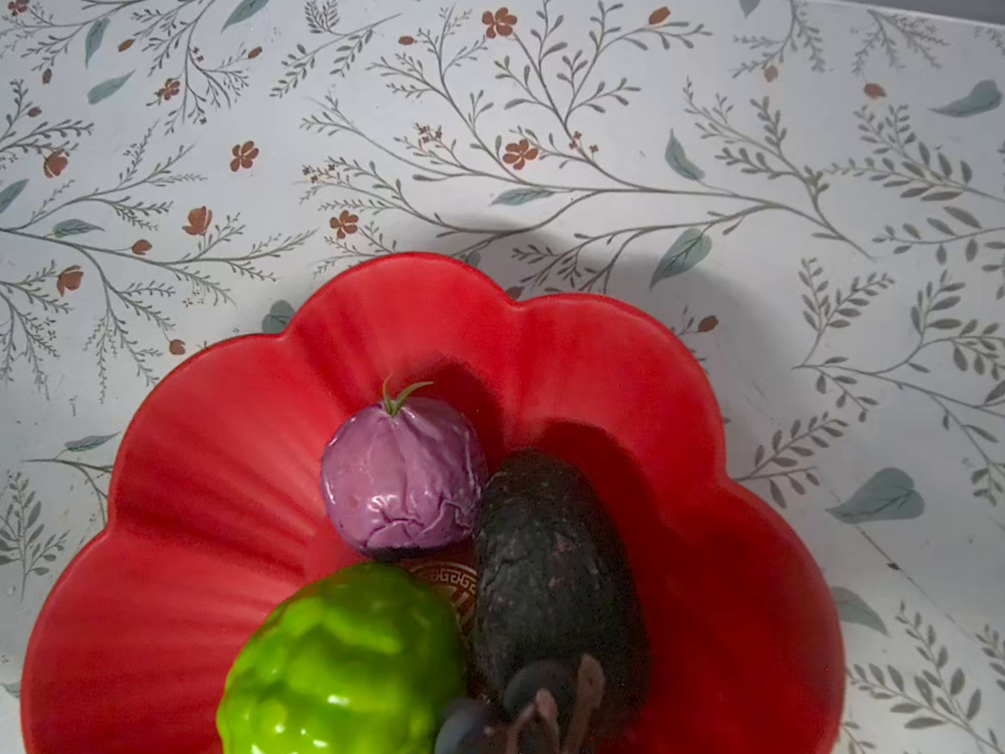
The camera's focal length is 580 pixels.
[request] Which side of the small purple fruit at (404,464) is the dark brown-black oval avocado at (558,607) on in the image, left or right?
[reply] right
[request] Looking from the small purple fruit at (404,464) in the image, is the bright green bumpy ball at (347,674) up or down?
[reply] down
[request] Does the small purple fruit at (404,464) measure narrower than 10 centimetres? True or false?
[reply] true
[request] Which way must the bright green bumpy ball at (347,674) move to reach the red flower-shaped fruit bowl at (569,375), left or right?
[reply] right
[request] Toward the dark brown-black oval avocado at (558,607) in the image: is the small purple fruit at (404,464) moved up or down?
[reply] down
